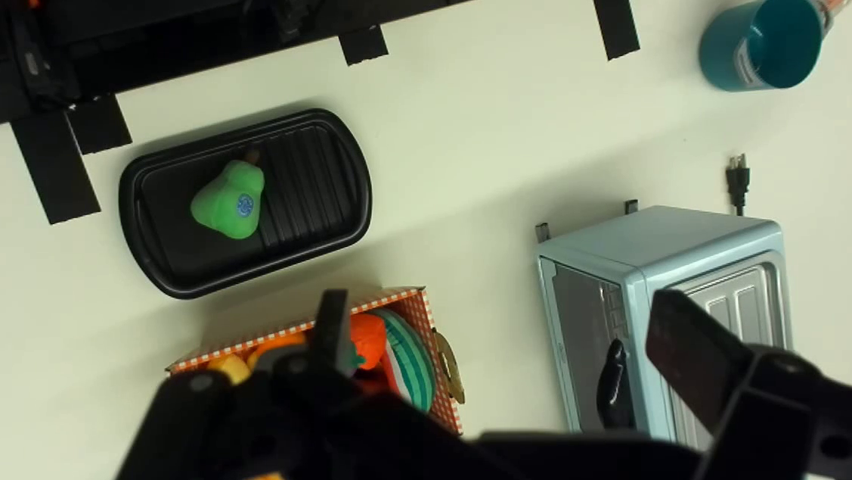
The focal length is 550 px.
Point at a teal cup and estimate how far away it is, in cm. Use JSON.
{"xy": [762, 42], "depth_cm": 67.7}
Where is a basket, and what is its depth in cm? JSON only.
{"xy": [419, 312], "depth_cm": 57.2}
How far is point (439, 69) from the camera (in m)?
0.640
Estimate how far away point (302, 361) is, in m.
0.115
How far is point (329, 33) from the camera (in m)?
0.601
